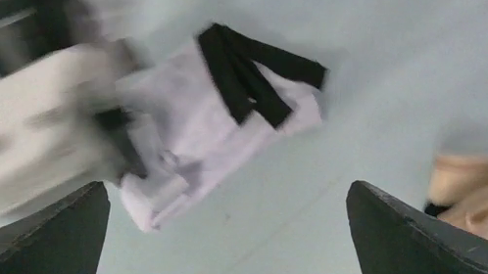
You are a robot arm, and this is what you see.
Question: sideways move needed to align with the black waistband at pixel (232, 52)?
Answer: 0.3 centimetres to the right

Question: How far does the TCP still need to travel forward to reach the level of the black waistband?
Answer: Roughly 17.6 centimetres

